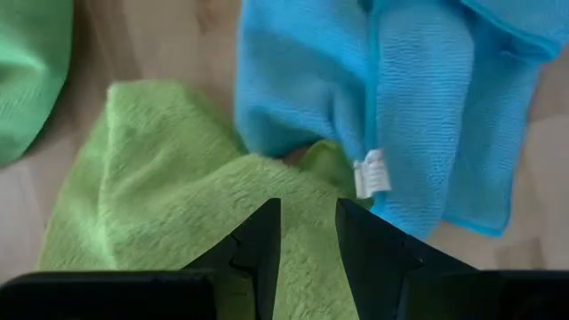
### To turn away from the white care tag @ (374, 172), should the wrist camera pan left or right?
Left.

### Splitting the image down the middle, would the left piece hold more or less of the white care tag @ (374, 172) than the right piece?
Less.

